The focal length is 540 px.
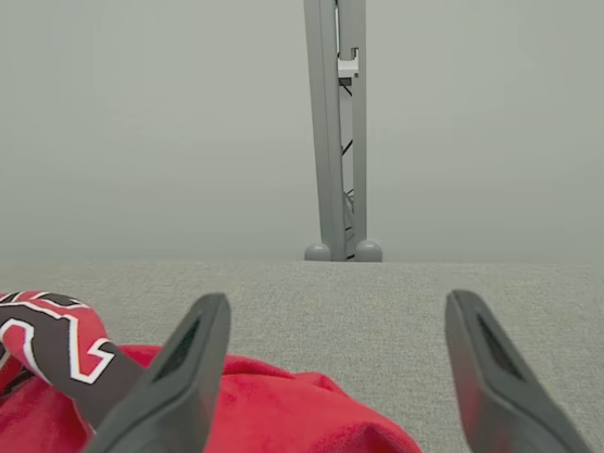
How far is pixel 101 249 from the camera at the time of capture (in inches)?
32.31

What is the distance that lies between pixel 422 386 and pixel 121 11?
0.592 metres

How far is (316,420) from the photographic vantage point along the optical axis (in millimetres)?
192

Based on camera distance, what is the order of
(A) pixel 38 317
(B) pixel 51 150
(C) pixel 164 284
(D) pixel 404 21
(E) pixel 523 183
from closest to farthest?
1. (A) pixel 38 317
2. (C) pixel 164 284
3. (D) pixel 404 21
4. (E) pixel 523 183
5. (B) pixel 51 150

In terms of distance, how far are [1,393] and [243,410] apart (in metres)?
0.113

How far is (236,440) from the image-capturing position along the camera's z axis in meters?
0.189

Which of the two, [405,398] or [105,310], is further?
[105,310]

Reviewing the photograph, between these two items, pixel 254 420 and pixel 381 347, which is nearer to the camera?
pixel 254 420

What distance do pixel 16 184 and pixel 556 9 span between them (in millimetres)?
754

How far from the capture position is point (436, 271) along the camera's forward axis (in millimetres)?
450

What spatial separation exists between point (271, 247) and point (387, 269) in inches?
13.50

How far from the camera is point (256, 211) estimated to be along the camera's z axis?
765 mm

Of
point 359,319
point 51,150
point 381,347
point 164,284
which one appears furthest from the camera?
point 51,150

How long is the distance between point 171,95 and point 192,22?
96 mm

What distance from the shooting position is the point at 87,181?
785mm

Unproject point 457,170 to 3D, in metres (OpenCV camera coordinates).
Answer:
(0.204, -0.074, 0.700)

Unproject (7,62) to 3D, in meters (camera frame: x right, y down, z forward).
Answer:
(-0.386, -0.214, 0.731)

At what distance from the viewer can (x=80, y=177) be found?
0.784 m

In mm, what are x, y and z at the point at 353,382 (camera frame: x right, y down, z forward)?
(31, 94, 315)

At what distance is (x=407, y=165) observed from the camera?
0.709 metres

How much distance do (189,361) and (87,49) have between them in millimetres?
713

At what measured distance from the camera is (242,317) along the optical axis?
390 mm

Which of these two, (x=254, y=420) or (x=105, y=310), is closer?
(x=254, y=420)
